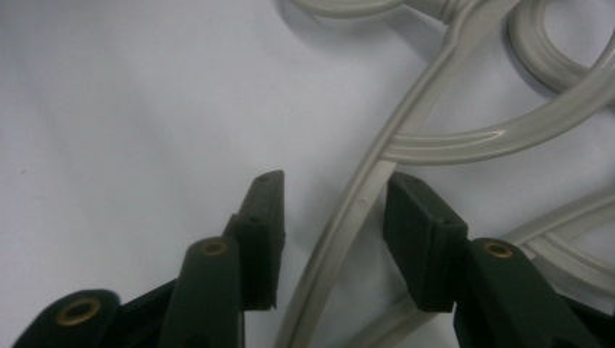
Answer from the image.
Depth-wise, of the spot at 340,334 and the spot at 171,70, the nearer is the spot at 340,334.
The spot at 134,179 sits 132 mm from the camera.
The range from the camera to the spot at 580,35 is 125 mm.
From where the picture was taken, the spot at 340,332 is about 112 mm away.
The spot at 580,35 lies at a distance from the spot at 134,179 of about 191 mm.
